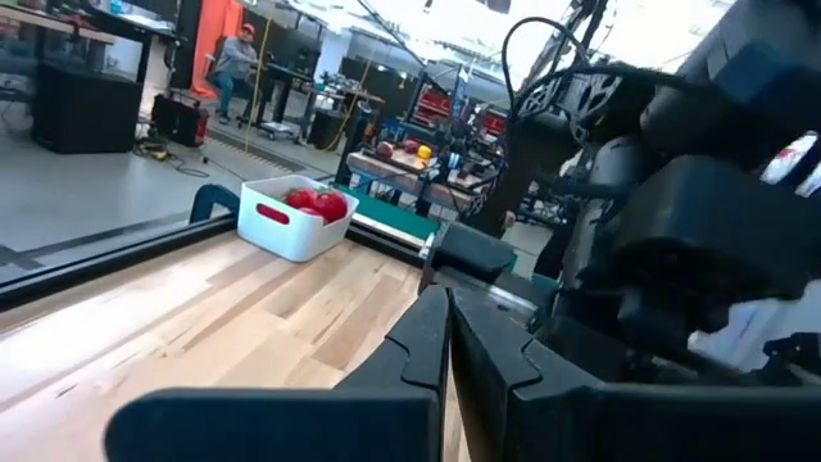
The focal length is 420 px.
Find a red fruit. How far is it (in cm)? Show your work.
Location: (329, 200)
Edge pixels: (319, 192), (343, 217)
Size in pixels = sqrt((343 - 319)^2 + (217 - 192)^2) = 35 px
Real size: about 6.0 cm
Distance from the camera = focal length * real size / size in pixels = 420 * 6.0 / 35 = 72.0 cm
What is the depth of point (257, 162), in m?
4.53
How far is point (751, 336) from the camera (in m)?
2.60
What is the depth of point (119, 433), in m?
0.04
